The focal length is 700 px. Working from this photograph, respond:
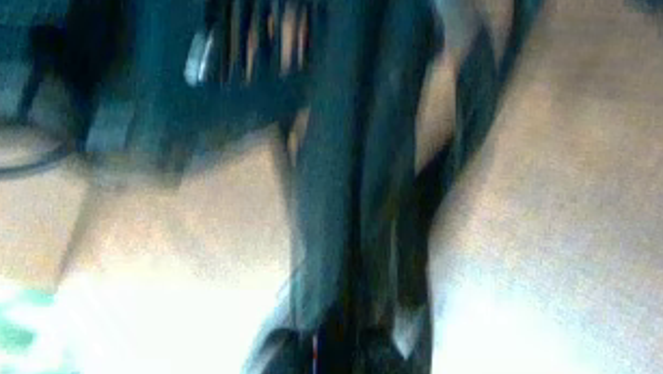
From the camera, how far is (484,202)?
303 mm

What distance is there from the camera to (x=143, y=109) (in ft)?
0.513

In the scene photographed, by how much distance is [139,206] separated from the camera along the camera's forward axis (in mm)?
678

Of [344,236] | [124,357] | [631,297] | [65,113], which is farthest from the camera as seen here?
[124,357]

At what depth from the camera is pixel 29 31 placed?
134 millimetres

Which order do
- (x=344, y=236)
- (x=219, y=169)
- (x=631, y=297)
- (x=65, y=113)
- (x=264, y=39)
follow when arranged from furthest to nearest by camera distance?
(x=219, y=169), (x=631, y=297), (x=264, y=39), (x=65, y=113), (x=344, y=236)

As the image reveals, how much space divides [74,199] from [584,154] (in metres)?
0.703

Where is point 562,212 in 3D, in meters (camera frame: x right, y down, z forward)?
(0.088, 0.009, 0.268)

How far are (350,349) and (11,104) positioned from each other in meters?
0.088

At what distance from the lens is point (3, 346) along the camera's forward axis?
2.515 metres

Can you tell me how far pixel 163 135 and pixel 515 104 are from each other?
0.610ft

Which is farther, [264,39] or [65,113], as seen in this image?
[264,39]

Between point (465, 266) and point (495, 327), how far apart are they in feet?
0.101

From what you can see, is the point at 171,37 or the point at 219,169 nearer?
the point at 171,37

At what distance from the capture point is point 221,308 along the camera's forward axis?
0.486 m

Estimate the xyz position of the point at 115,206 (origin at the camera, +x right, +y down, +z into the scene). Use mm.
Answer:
(-225, 19, 737)

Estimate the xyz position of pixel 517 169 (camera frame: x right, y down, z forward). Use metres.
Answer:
(0.077, -0.008, 0.292)

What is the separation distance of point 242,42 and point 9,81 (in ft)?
0.183

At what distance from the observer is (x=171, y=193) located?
24.17 inches

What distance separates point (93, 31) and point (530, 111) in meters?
0.197

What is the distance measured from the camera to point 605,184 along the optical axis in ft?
0.838

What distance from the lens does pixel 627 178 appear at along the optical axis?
248mm

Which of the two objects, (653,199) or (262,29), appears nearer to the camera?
(262,29)
